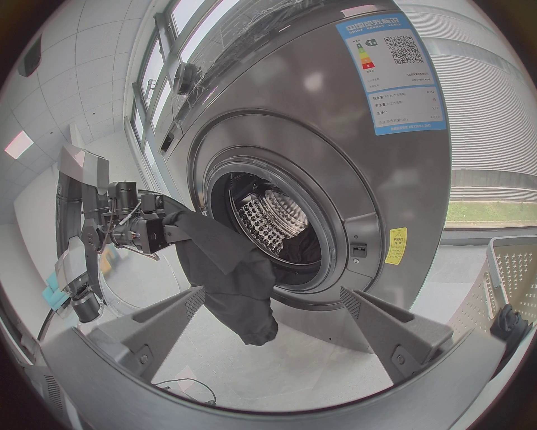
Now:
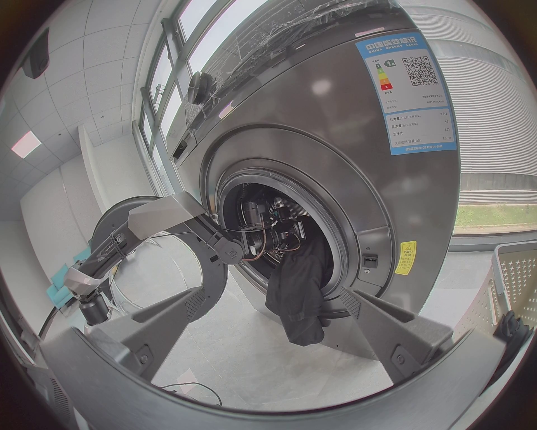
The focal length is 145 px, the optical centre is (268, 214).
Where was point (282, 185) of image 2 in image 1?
[266, 172]
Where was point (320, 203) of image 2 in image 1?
[305, 190]
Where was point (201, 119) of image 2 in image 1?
[186, 110]
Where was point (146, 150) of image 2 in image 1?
[138, 147]
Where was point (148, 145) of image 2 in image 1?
[140, 141]
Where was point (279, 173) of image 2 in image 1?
[263, 160]
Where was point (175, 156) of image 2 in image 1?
[163, 149]
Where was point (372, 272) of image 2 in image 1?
[361, 262]
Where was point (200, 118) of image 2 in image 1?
[185, 108]
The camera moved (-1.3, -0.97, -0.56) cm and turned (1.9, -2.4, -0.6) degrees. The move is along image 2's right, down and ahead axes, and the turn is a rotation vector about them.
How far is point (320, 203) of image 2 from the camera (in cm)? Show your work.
Match in image 1: (305, 190)
Lens distortion: small
With the camera's turn undone = (305, 190) rotated by (-1.9, 2.4, 0.6) degrees = (312, 195)
Disparity in x = 312 - 320 = -8 px, too small to triangulate
Depth by eye ≈ 18.2 cm
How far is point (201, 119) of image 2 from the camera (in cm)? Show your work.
Match in image 1: (186, 110)
Lens distortion: too large to triangulate
Depth by eye ≈ 22.0 cm
